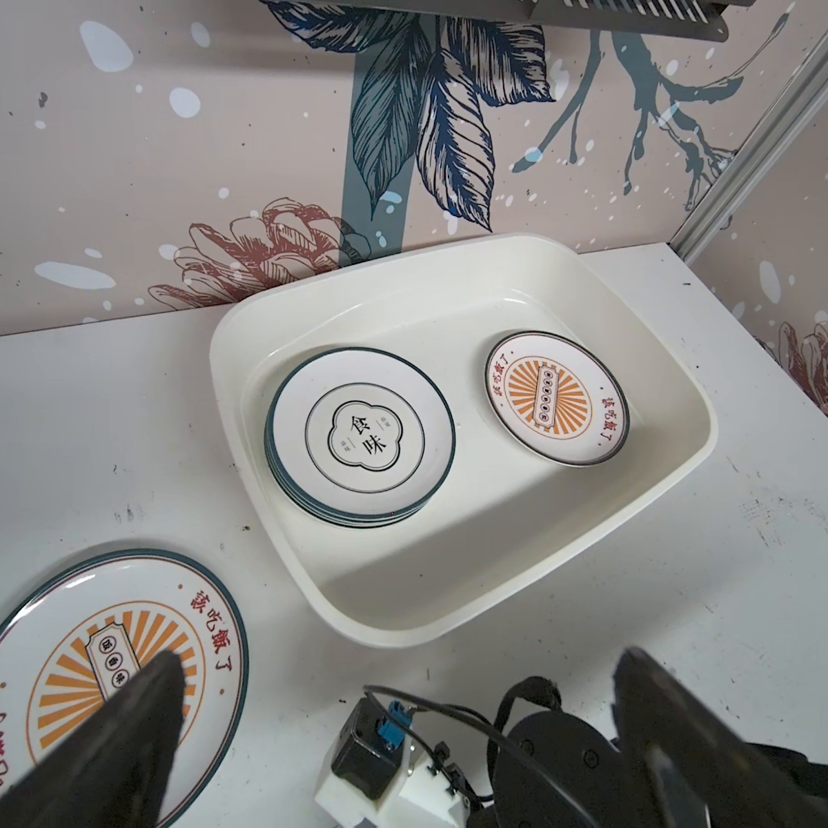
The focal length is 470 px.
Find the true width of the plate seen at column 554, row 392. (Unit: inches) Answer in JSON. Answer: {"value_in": 7.1}
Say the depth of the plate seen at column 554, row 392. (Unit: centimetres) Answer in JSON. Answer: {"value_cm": 56.6}
